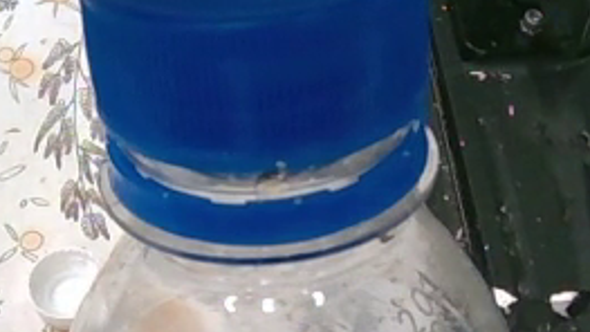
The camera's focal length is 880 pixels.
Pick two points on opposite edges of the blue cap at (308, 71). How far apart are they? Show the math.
Actual span ≈ 2.8 cm
Edge pixels: (97, 93), (427, 60)
Apparent span = sqrt((427 - 97)^2 + (93 - 60)^2) = 332 px
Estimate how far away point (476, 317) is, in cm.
9.9
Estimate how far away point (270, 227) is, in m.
0.07
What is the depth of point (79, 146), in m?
0.38
